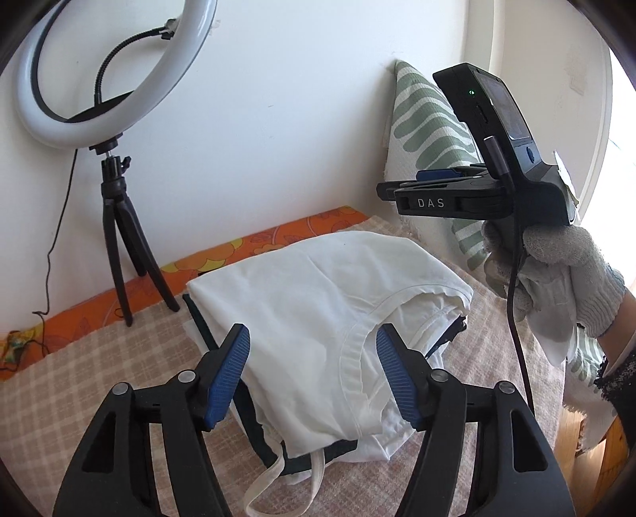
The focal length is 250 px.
- In this picture, how far from the camera is the white wall @ (298, 119) in centimeters?
- About 37.2 centimetres from the camera.
- How distant is the black tripod @ (114, 247) from the folded white garment @ (318, 302) in centimeters?
- Best guess: 23.6 centimetres.
- Tell me which of the spot at pixel (497, 353) and the folded white garment @ (318, 302) sits nearer to the lens.
- Should be the folded white garment @ (318, 302).
